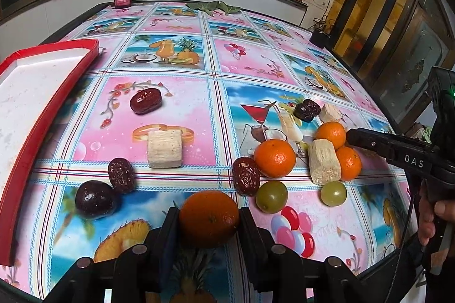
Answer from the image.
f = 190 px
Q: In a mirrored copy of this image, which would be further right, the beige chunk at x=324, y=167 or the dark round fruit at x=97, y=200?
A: The dark round fruit.
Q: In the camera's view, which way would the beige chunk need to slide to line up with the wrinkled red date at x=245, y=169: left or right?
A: Left.
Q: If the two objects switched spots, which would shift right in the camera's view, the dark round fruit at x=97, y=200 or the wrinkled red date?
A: The dark round fruit.
